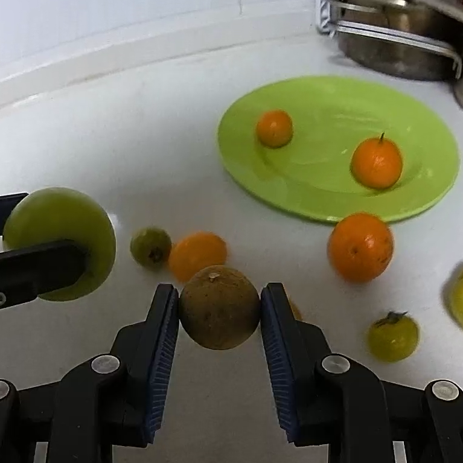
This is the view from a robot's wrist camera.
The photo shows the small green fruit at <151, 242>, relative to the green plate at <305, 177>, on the left.
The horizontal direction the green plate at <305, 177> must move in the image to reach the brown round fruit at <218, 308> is left.
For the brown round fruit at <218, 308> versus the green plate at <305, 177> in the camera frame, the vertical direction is down.
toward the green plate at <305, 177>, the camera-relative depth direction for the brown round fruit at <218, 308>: farther
